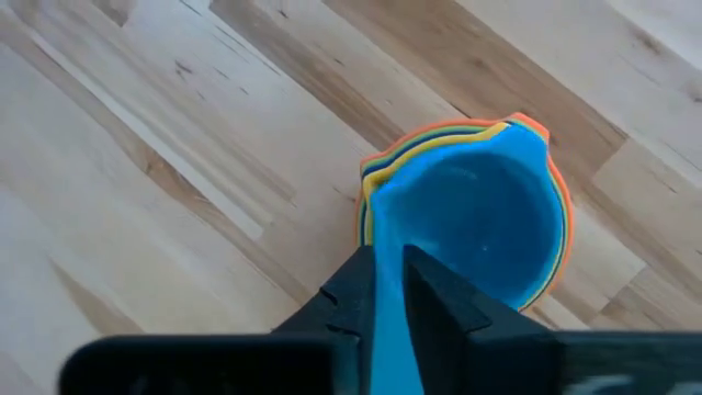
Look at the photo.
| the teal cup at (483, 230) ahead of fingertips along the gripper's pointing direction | 3.3 centimetres |
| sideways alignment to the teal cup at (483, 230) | right: 4.0 centimetres |
